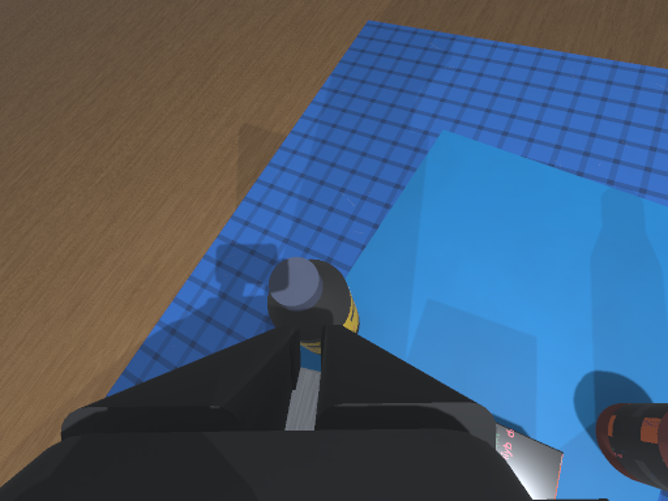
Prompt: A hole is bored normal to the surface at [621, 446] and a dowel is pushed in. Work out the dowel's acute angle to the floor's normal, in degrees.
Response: 90°

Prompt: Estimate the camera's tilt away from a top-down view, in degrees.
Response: 26°

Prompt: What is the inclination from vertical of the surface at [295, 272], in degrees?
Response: 90°

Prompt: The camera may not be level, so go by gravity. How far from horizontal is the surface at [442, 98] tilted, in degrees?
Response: 0°

